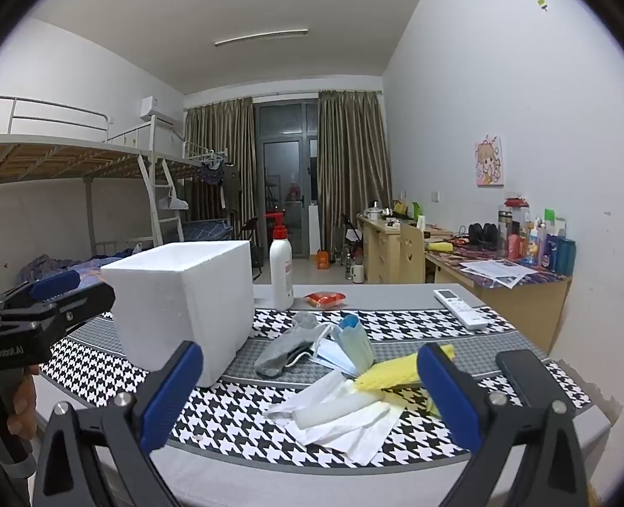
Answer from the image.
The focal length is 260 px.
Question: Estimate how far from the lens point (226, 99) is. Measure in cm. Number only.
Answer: 369

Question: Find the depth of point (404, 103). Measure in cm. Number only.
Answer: 272

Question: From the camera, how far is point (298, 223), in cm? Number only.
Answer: 420

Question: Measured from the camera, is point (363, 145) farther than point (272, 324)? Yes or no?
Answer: Yes.

